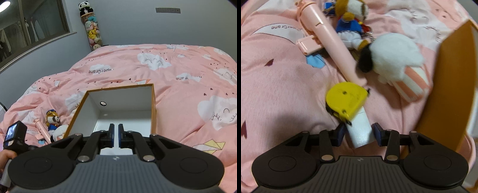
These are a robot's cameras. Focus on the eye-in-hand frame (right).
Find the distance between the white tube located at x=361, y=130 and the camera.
Estimated at 5.1 in.
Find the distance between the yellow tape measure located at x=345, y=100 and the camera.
Estimated at 5.6 in.
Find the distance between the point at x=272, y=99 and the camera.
Estimated at 3.1 in.
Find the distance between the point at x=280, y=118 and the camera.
Estimated at 3.2 in.
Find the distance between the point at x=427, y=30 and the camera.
Estimated at 7.7 in.
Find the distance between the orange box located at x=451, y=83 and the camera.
Estimated at 5.1 in.
